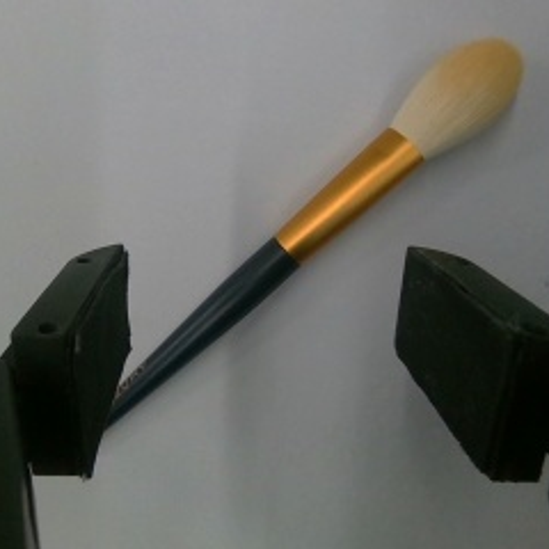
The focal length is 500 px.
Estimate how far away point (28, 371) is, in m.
0.07
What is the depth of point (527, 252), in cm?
14.4
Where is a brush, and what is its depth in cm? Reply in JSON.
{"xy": [465, 90], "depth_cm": 13.1}
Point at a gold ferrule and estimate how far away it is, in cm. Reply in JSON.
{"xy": [387, 158], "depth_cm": 14.0}
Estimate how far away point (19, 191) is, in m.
0.18
